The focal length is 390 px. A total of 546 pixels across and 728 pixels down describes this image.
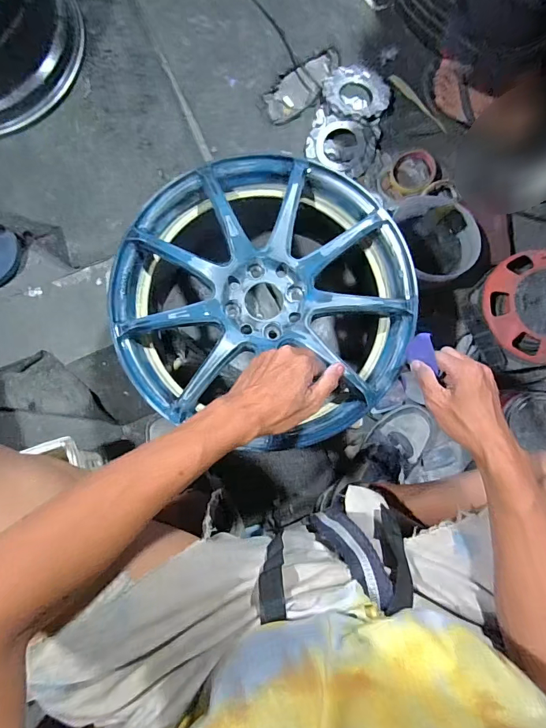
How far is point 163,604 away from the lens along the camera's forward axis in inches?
14.14

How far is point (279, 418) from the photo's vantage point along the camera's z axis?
38.9 centimetres

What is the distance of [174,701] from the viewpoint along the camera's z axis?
336 mm

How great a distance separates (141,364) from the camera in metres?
0.558

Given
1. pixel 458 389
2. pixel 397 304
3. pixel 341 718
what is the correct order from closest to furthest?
pixel 341 718, pixel 458 389, pixel 397 304

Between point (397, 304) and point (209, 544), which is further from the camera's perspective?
point (397, 304)

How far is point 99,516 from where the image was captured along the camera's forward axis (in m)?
0.278

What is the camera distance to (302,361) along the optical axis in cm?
40.9

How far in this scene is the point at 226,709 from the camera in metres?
0.237

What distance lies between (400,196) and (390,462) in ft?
1.705

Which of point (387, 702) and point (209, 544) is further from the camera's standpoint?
point (209, 544)

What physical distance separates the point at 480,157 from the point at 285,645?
0.909m

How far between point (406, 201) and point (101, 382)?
67.8 centimetres

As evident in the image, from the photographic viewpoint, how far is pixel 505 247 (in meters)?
0.736

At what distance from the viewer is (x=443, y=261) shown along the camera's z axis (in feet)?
2.437

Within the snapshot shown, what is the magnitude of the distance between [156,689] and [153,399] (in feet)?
1.022

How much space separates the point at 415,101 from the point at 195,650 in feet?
3.221

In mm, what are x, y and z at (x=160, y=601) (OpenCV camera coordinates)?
(-104, 218, 360)

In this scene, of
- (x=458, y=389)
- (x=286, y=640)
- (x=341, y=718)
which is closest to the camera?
(x=341, y=718)

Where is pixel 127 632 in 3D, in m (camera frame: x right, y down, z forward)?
(-0.126, 0.233, 0.339)

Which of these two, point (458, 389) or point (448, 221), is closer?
point (458, 389)

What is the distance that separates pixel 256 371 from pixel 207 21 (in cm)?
85.7

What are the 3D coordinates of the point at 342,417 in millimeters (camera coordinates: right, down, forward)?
(96, 75, 542)
